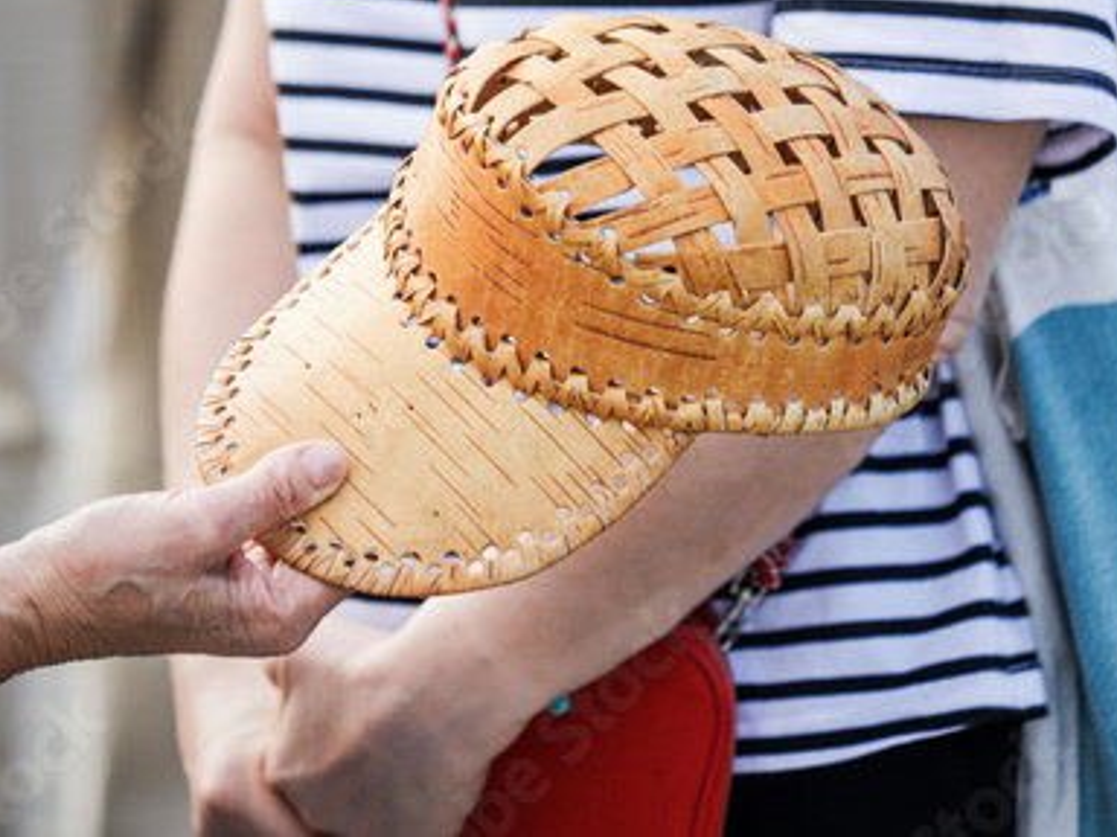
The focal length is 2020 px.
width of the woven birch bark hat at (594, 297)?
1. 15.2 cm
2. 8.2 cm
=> 1. 15.2 cm
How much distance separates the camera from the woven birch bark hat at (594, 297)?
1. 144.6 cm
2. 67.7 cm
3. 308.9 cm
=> 2. 67.7 cm
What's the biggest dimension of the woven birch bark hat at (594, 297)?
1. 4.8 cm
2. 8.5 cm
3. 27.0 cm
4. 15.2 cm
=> 3. 27.0 cm
